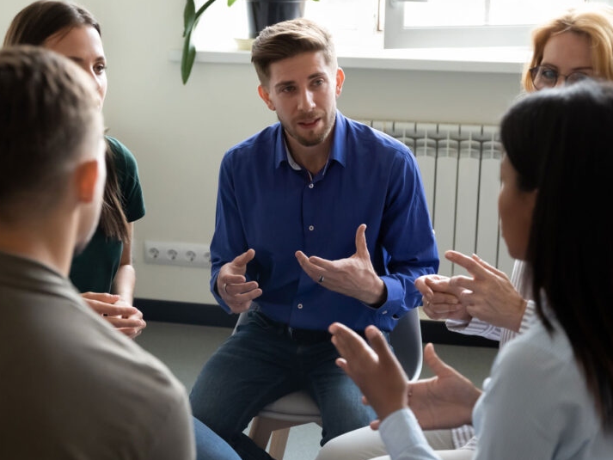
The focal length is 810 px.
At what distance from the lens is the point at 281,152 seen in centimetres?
219

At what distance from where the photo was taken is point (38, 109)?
2.84 ft

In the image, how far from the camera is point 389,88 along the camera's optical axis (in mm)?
3286

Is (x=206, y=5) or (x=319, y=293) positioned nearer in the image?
(x=319, y=293)

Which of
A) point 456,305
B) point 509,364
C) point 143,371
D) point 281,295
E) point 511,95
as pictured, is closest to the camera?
point 143,371

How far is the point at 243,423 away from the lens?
1.96m

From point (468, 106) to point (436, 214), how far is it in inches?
17.7

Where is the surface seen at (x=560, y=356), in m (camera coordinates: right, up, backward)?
(0.33, -0.16, -1.05)

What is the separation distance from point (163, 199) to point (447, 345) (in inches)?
54.9

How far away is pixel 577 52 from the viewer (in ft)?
6.05

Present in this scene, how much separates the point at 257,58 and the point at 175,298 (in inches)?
68.2

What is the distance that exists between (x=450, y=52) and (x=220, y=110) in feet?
3.25

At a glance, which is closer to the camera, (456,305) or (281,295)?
(456,305)

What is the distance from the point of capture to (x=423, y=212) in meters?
2.17

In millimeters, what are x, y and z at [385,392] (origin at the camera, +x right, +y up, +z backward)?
(123, -253, -1266)

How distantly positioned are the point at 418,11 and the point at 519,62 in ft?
1.62

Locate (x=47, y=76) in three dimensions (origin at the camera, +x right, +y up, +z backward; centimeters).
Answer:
(-28, 17, -89)

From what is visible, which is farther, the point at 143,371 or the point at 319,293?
the point at 319,293

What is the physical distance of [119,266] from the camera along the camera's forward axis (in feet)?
7.01

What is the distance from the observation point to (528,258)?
3.62 feet

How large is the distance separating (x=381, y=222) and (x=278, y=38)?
558 mm

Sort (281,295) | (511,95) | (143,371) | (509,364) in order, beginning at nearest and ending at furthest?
(143,371), (509,364), (281,295), (511,95)

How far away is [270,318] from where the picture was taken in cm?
217
